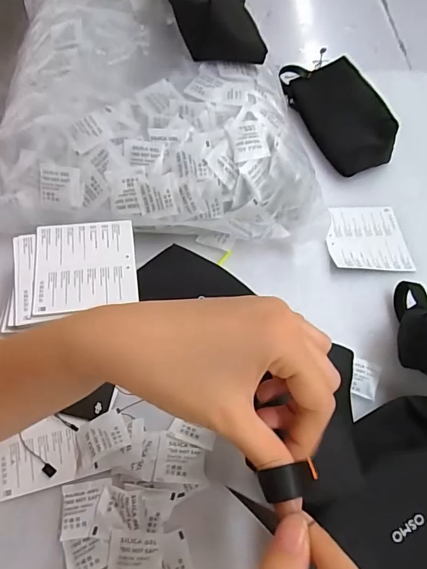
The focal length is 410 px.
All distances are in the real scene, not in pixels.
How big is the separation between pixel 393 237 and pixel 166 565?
1.379 feet

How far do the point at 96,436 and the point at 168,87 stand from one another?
363 millimetres

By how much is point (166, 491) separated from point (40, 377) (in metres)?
0.150

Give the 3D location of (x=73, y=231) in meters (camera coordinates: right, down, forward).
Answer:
(-0.137, -0.048, 0.408)

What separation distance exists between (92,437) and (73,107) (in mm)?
335

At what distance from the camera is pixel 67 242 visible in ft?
1.315

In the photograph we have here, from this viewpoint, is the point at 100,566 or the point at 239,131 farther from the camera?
the point at 239,131

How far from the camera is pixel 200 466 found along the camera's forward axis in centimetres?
31.2

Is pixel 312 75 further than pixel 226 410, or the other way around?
pixel 312 75

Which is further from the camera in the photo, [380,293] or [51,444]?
[380,293]

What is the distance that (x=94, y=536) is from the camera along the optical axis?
0.273m

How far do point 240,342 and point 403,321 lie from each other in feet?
0.905

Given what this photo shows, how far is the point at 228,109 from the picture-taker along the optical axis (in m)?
0.464

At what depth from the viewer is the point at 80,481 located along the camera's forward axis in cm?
30.5

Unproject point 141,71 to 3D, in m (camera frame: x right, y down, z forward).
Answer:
(-0.078, -0.223, 0.480)

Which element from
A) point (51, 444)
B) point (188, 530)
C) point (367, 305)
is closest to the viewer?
point (188, 530)

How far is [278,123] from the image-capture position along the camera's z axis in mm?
477

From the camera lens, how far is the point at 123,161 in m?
0.429

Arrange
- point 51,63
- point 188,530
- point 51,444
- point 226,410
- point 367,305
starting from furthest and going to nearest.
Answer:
point 51,63 > point 367,305 > point 51,444 > point 188,530 > point 226,410

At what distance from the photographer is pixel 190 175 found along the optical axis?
1.422ft

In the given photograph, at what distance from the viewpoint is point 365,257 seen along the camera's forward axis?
0.471m

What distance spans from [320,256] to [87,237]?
0.244m

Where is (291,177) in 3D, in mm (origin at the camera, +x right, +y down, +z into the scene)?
(82, -107, 452)
